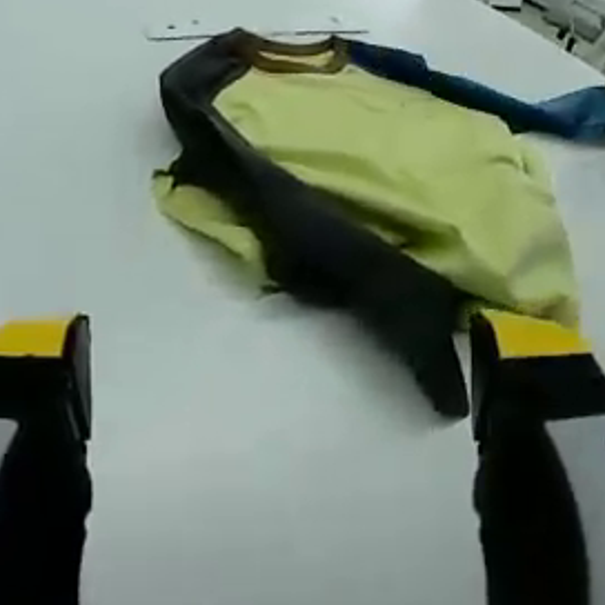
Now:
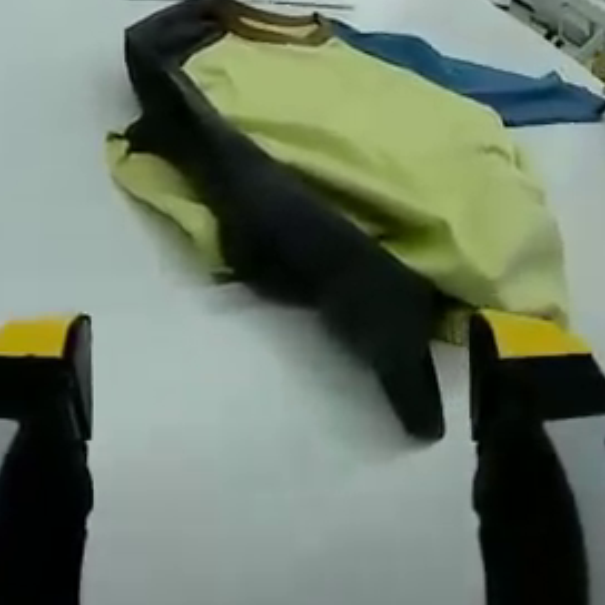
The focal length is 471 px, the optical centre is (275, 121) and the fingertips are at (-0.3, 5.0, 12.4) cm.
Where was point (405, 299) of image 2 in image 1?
[428, 298]
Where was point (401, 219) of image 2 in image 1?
[419, 228]
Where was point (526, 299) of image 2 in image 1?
[534, 289]
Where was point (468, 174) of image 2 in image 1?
[479, 183]
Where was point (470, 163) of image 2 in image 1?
[481, 173]
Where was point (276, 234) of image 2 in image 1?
[311, 250]
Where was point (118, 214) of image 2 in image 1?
[166, 242]
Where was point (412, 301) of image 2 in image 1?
[434, 300]
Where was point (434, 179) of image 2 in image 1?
[448, 189]
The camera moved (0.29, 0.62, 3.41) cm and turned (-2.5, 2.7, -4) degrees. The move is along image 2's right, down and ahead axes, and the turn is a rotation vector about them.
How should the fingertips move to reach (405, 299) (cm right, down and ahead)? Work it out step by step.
In image 1: (428, 298)
Lens distortion: too large to triangulate
Estimated depth ~ 19.2 cm
Right of the camera ~ 5.8 cm
Down from the camera ~ 7.9 cm
Offset = (right, down, depth) - fingertips = (5.8, 7.9, 19.2) - (-0.3, 5.0, 12.4) = (6.1, 2.9, 6.8) cm
Would closing now pinch that exact spot? no
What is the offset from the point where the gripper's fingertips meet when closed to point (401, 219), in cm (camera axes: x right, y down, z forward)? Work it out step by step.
In image 1: (419, 228)
Lens distortion: too large to triangulate
Estimated depth ~ 22.5 cm
Right of the camera ~ 6.3 cm
Down from the camera ~ 4.9 cm
Offset = (right, down, depth) - fingertips = (6.3, 4.9, 22.5) - (-0.3, 5.0, 12.4) = (6.6, -0.1, 10.1) cm
Would closing now pinch that exact spot? no
